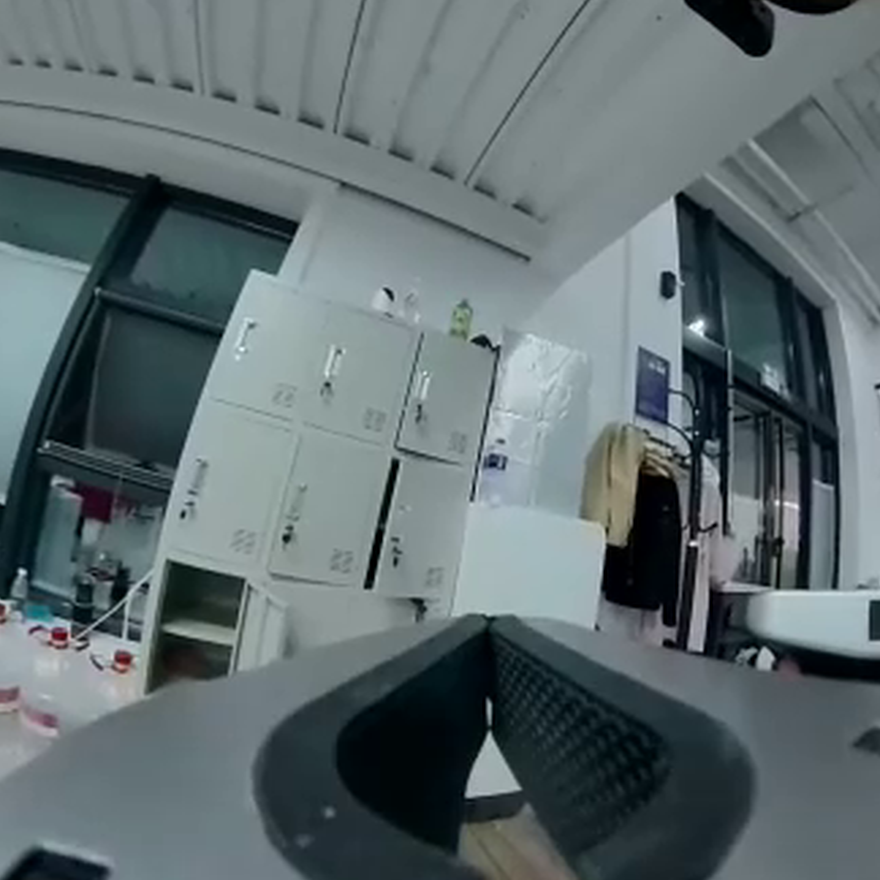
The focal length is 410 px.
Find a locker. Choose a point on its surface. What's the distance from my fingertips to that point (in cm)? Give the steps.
Where the fingertips would meet: pixel (505, 607), depth ~ 11.0 cm
Locker: pixel (452, 376), depth ~ 140.9 cm
Ahead = object depth - fingertip depth = 140.9 - 11.0 = 129.9 cm
Right of the fingertips ~ -9.4 cm
Down from the fingertips ~ -20.2 cm
Distance = sqrt(ahead**2 + right**2 + down**2) = sqrt(129.9**2 + (-9.4)**2 + (-20.2)**2) = 131.8 cm
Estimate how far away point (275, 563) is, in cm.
107.3
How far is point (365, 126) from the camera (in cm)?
172.4
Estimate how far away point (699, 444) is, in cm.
161.3
